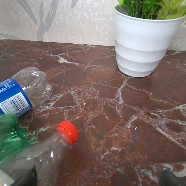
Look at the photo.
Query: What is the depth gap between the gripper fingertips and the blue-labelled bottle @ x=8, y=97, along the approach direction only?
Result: Estimated 107 mm.
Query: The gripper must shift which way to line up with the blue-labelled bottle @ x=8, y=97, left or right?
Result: The answer is left.
